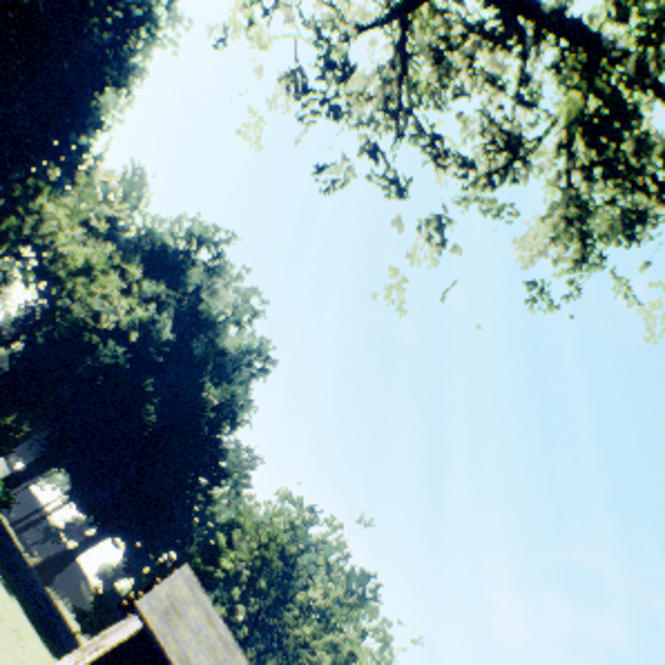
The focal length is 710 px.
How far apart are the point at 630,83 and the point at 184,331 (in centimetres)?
7093

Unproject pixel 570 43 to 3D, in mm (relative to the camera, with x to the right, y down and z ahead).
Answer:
(3739, -4417, 12387)

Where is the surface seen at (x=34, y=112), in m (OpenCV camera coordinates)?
(-25.16, -17.71, 62.93)

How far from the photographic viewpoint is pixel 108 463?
207 ft

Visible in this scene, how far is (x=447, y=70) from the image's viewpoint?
14563 mm

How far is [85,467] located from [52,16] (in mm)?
37355

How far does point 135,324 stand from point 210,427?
14734mm

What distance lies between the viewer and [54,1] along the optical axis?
61.7 meters

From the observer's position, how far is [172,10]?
252 ft

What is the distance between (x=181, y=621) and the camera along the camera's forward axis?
17575mm

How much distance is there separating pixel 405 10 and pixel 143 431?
51.8 m

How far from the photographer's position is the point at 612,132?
12584 mm

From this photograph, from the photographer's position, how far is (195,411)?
6856cm

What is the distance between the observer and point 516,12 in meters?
12.5

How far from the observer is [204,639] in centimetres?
1842

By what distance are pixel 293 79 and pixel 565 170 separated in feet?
21.8

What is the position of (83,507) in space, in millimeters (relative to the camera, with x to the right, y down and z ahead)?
(-25789, 18434, 70863)
